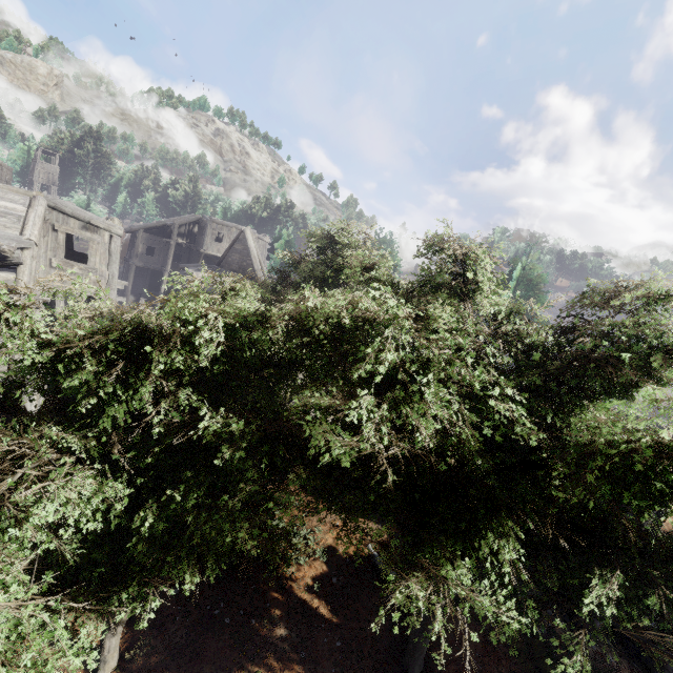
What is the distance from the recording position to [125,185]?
76.9 metres

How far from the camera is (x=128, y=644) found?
6.83m

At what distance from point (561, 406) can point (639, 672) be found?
8.78m

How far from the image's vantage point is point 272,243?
39094 millimetres

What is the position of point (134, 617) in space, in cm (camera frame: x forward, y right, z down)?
(736, -443, 616)

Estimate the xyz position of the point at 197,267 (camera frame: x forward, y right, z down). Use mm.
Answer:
(24609, -10190, -5037)

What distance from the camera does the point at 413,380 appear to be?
420cm

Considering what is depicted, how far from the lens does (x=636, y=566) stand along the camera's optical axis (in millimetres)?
4730

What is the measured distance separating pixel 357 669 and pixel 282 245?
36.1 meters

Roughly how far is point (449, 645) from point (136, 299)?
37.5m

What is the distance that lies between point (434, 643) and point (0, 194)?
17.2 metres

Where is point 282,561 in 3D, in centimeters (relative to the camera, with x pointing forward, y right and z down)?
(874, -141, 583)

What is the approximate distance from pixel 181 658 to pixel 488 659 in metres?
6.41

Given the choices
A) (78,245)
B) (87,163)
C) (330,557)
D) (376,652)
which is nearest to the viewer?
(376,652)

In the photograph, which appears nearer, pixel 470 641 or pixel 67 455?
pixel 67 455

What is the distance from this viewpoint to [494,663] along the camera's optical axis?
728 centimetres

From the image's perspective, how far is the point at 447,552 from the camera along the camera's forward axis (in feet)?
12.8

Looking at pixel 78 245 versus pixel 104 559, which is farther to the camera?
pixel 78 245

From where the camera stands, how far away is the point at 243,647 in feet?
22.5

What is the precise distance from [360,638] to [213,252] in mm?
30364

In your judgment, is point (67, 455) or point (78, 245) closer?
point (67, 455)

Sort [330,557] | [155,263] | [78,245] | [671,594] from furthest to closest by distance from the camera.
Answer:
[78,245] → [155,263] → [330,557] → [671,594]

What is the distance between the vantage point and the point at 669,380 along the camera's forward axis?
3.50 m
